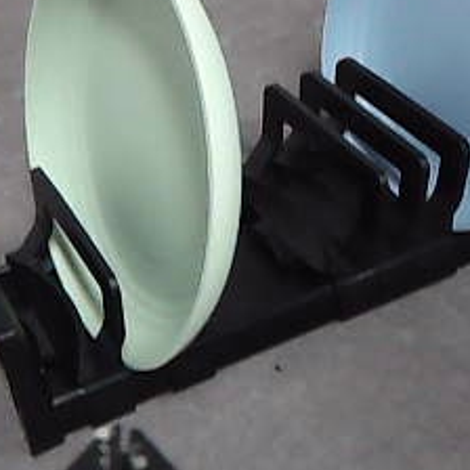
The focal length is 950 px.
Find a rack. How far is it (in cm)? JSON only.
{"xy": [345, 236], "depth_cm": 48.2}
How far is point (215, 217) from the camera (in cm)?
35.0
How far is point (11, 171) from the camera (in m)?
0.60
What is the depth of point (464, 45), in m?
0.51
